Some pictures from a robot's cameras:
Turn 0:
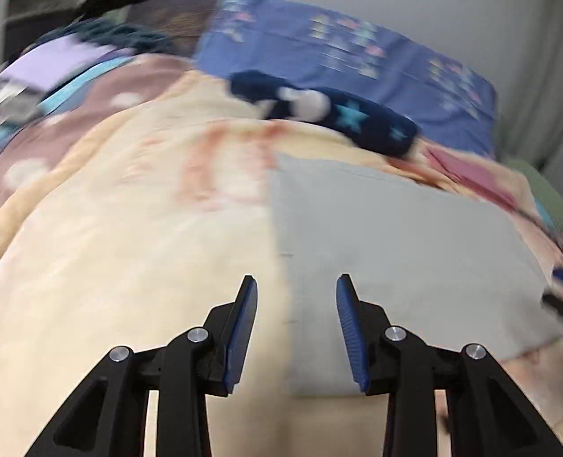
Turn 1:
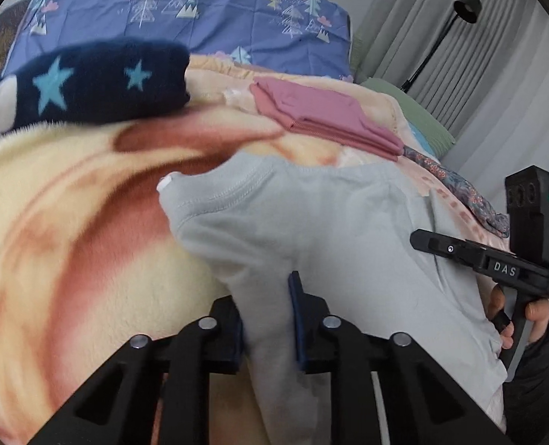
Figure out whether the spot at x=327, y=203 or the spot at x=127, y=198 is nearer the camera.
Should be the spot at x=127, y=198.
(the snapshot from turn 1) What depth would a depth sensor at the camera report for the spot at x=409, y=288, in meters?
Close to 0.136 m.
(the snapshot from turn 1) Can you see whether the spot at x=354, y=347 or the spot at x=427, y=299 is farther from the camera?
Looks like the spot at x=427, y=299.
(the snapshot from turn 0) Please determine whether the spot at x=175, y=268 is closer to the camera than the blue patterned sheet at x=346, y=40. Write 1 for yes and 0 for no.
1
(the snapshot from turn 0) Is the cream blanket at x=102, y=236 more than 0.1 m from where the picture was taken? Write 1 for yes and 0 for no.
1
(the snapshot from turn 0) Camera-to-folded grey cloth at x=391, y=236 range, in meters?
The folded grey cloth at x=391, y=236 sits about 0.284 m away.
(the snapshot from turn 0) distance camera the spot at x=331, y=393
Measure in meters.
I'd estimate 0.149 m.
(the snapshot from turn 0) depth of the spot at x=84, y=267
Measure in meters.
Close to 0.172 m.
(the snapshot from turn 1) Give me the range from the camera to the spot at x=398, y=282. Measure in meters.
0.137 m, roughly.
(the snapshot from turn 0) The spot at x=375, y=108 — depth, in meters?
0.457 m.
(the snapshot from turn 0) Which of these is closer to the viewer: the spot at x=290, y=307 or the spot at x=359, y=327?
Closer: the spot at x=359, y=327
